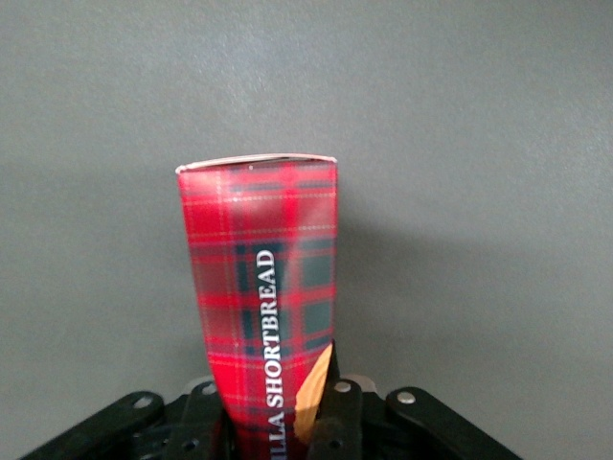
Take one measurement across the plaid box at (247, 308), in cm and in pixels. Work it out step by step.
Actual span ~ 3.9 cm
Endpoints: (199, 310), (332, 305)
Span in pixels = sqrt((332 - 199)**2 + (310 - 305)**2) = 133 px
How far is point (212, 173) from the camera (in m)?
0.09
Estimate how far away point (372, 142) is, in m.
0.19
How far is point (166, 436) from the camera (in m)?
0.10
